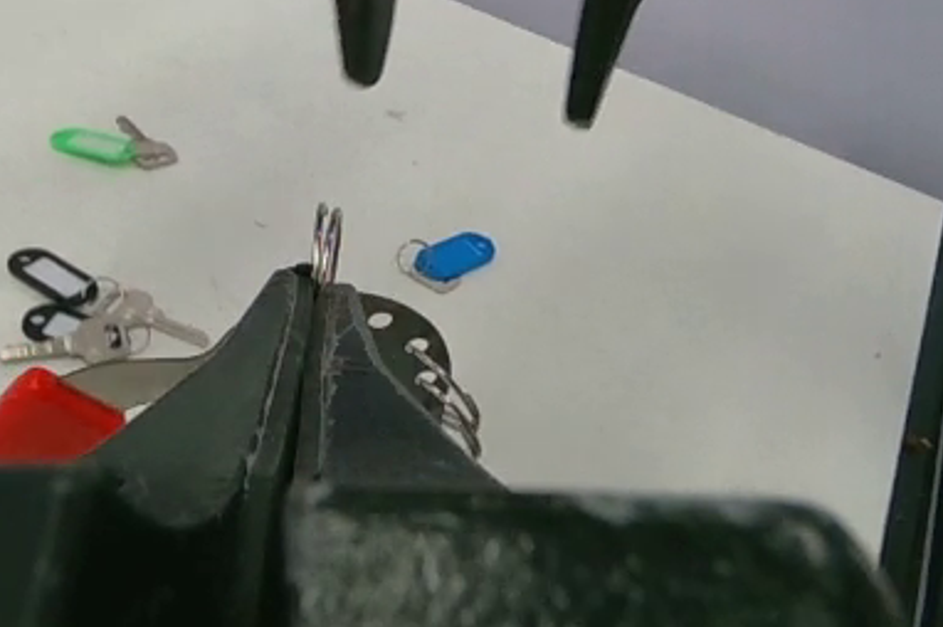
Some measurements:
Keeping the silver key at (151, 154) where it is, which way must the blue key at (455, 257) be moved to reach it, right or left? left
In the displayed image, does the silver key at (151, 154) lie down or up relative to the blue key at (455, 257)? up
